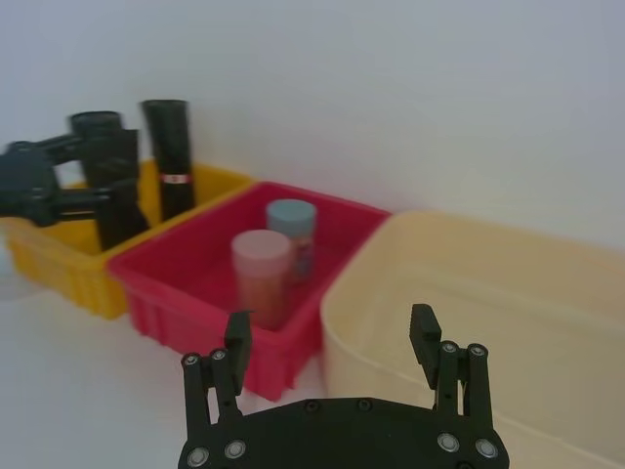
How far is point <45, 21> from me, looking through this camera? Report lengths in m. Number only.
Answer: 0.567
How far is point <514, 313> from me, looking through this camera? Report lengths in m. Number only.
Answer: 0.380
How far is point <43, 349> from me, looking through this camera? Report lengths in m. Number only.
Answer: 0.317
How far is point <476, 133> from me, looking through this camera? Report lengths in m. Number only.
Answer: 0.368
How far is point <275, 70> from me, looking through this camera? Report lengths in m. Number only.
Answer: 0.446
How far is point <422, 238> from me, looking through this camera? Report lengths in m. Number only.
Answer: 0.421
